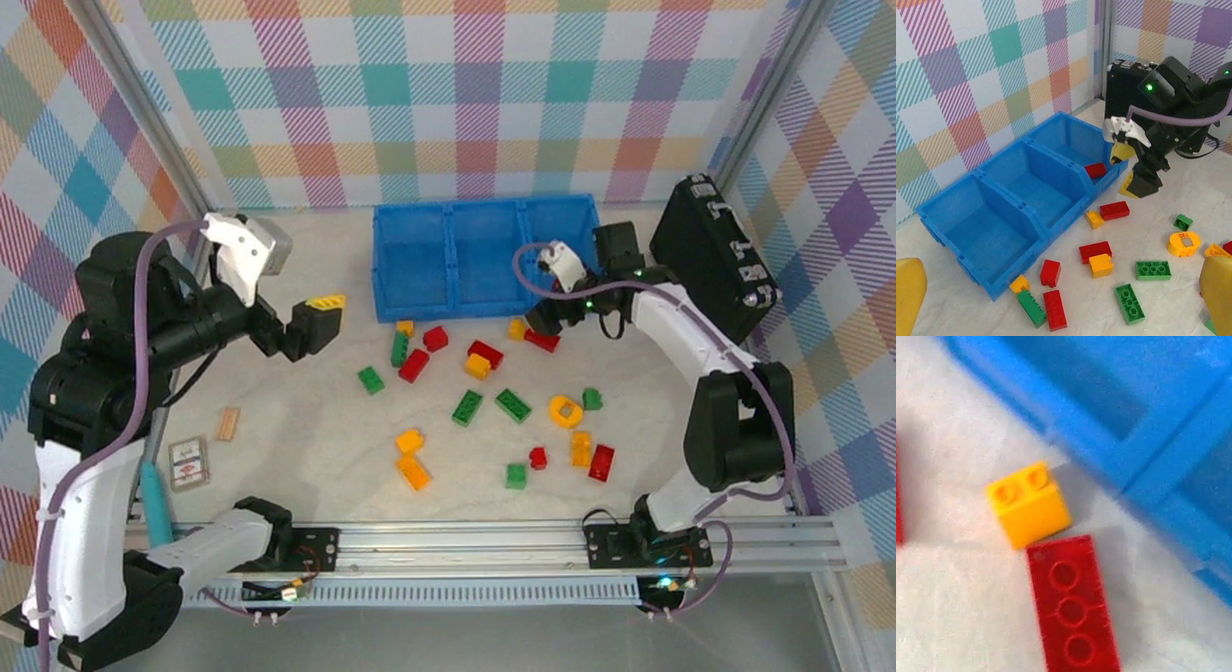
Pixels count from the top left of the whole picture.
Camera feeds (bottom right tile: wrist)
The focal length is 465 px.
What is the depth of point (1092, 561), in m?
0.21
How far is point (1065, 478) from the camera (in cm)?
24.3
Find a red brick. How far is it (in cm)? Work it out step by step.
Location: (1075, 615)
Edge pixels: (1037, 620), (1107, 608)
Span in the image = √((1107 - 1037)² + (620 - 608)²) = 71 px
Physical span ≈ 3.1 cm
Depth = focal length × physical span / span in the image = 465 × 3.1 / 71 = 20.3 cm
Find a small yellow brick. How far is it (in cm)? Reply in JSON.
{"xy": [1028, 505], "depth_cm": 21.4}
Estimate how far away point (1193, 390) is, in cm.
14.2
